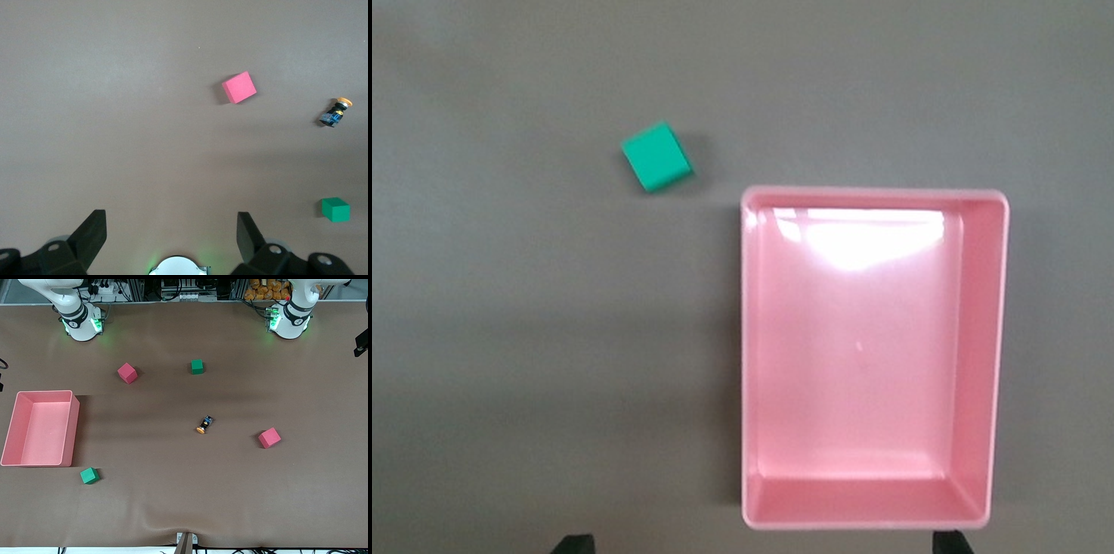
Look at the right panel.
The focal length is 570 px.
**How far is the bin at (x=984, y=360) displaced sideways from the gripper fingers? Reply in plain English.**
To line the gripper up with the bin at (x=984, y=360), it needs to move 19.4 centimetres to the right.

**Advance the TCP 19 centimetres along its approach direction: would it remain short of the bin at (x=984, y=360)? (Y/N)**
Y.

